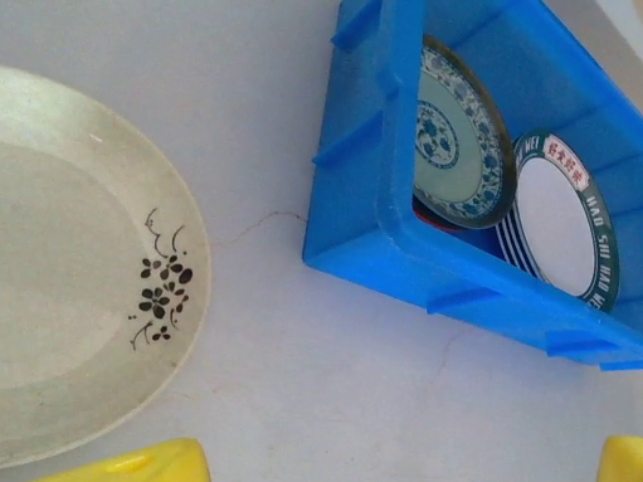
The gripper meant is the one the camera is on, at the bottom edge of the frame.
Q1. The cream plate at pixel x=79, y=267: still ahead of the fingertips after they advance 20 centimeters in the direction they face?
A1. no

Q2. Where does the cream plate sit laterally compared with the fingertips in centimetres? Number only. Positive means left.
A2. +13.5

